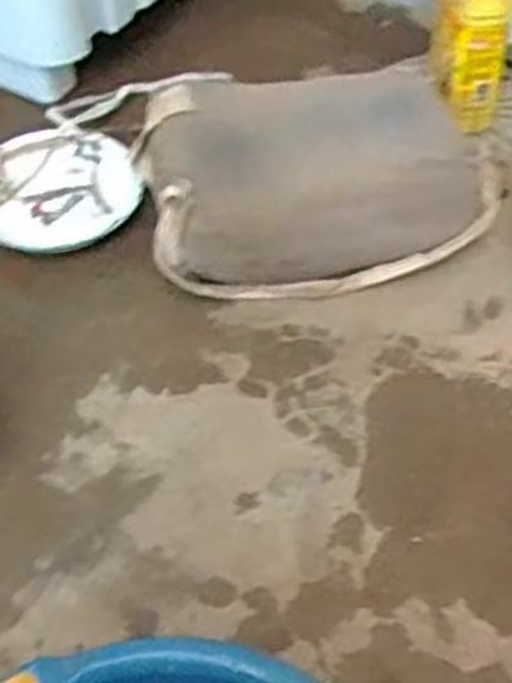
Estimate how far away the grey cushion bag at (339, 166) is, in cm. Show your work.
Edges: (151, 196), (497, 166)
True size ≈ 37.7 cm
Size in pixels = √((497 − 151)² + (196 − 166)²) = 347 px
Focal length ≈ 860 px
Distance = focal length × true size / size in pixels = 860 × 37.7 / 347 = 93.4 cm
